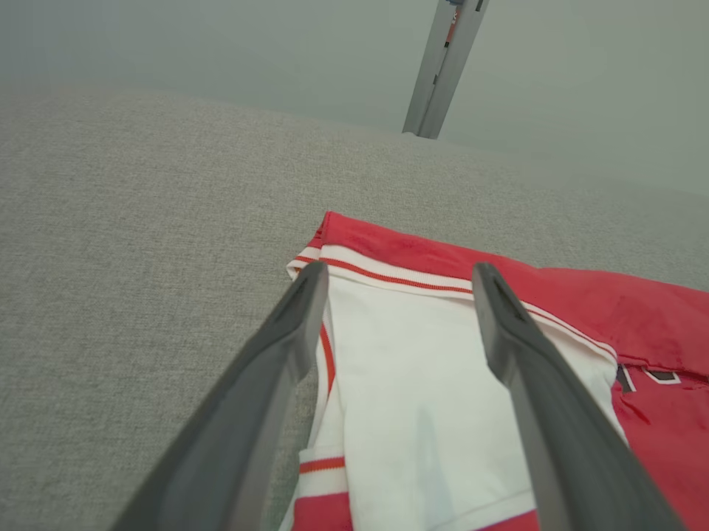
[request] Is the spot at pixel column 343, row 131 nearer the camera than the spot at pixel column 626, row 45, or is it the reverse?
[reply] The spot at pixel column 343, row 131
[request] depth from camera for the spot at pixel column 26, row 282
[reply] 7.2 inches
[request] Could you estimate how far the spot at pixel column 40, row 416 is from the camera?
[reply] 5.8 inches
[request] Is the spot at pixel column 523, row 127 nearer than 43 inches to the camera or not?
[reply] Yes
